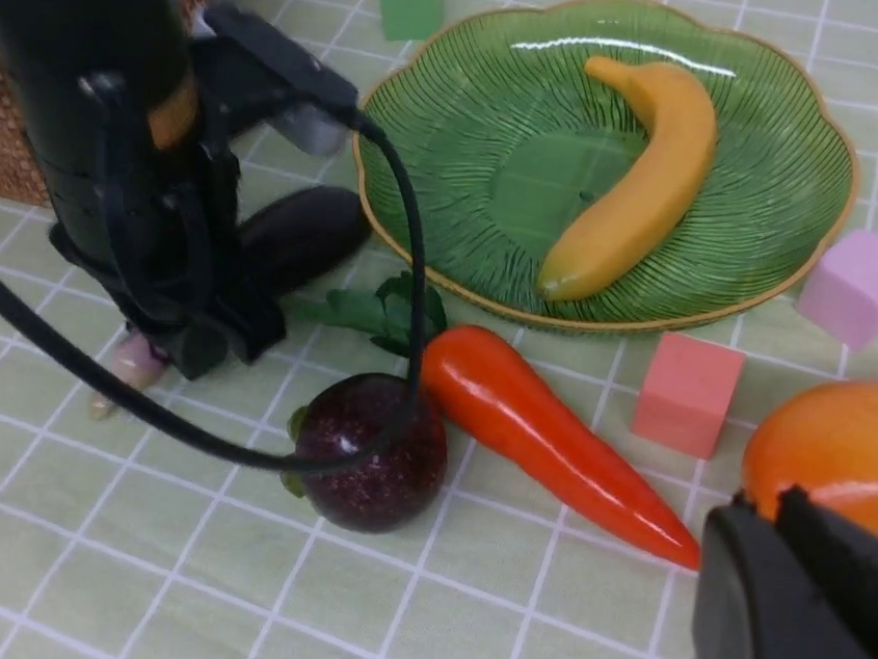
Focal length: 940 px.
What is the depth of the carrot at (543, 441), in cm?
38.1
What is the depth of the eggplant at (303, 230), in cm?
48.1
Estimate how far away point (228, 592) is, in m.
0.386
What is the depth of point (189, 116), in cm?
31.1
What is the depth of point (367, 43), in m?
0.608
